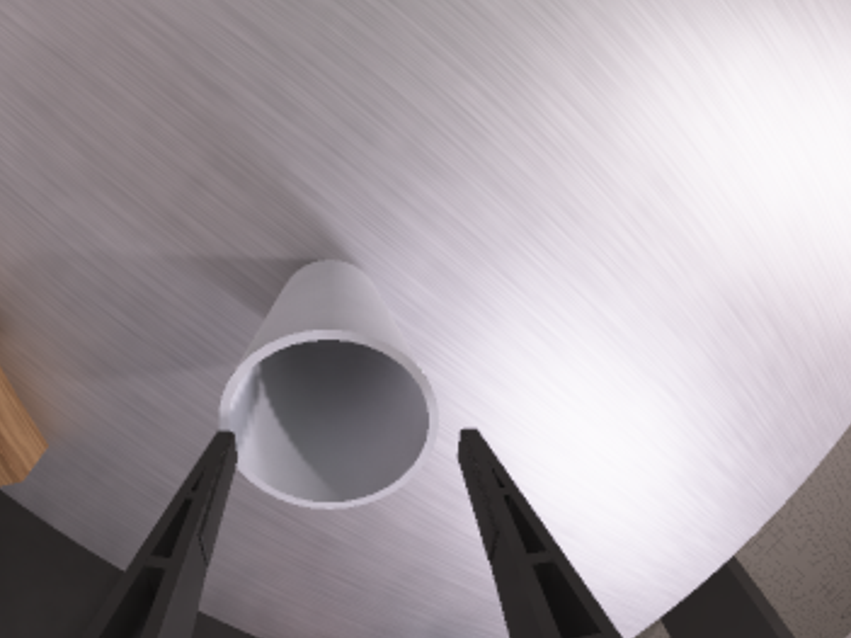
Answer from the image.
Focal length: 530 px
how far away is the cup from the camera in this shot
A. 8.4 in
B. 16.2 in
A. 8.4 in

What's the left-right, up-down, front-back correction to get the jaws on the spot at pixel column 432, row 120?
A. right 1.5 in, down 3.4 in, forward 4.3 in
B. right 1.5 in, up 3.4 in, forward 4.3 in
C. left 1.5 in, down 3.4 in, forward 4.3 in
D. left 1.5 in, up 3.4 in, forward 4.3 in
B. right 1.5 in, up 3.4 in, forward 4.3 in

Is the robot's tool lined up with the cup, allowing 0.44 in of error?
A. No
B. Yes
A. No

